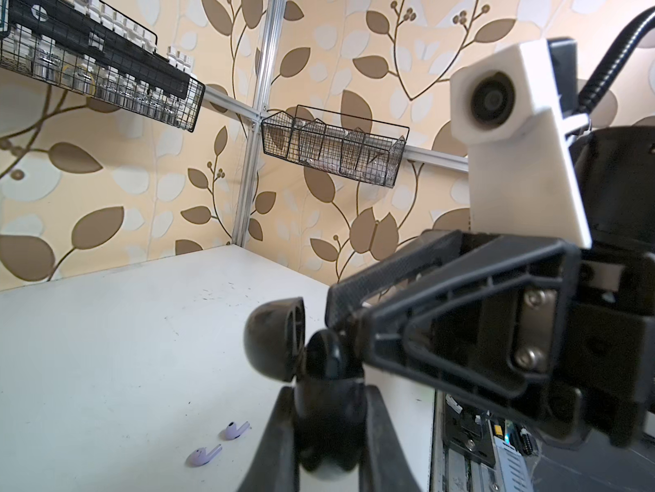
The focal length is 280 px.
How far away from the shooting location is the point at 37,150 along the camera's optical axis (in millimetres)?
476

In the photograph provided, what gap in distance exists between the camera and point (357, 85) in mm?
784

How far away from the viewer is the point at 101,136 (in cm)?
55.2

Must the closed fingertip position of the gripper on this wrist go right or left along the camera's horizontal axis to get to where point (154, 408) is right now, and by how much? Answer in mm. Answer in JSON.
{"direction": "left", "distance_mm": 213}

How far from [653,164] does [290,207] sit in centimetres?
85.0

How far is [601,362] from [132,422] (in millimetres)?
418

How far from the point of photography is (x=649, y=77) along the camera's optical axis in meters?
0.556

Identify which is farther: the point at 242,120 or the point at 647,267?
the point at 242,120

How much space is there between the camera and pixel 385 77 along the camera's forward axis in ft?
2.468

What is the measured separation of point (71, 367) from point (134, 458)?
0.553 feet

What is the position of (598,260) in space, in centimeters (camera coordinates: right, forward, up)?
(10.4, 10.4, -0.5)

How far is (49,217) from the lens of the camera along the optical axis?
0.518 metres

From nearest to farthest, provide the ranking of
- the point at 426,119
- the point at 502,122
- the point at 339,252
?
the point at 502,122
the point at 426,119
the point at 339,252

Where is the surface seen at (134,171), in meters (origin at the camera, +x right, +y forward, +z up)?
(-0.440, 0.630, 0.159)

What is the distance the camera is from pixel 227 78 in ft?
2.552

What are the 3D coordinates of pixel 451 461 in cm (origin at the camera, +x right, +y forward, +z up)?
(17.0, 37.3, -27.6)

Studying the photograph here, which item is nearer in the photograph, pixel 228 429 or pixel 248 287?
pixel 228 429

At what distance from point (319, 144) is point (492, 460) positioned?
0.738 meters

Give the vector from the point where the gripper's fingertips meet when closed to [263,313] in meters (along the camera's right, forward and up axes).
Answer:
(-0.022, 0.000, 0.029)

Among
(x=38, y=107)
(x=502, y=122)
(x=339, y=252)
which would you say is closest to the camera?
(x=502, y=122)

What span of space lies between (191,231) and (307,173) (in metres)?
0.390

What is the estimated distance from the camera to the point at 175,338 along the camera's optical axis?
0.462 meters

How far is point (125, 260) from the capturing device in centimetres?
66.9

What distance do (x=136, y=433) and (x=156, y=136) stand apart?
0.586 m

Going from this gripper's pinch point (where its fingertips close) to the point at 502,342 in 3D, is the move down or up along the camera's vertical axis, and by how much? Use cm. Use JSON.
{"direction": "up", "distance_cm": 1.7}

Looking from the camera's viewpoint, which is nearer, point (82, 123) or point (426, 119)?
point (82, 123)

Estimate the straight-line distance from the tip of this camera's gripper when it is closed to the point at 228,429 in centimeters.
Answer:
31.0
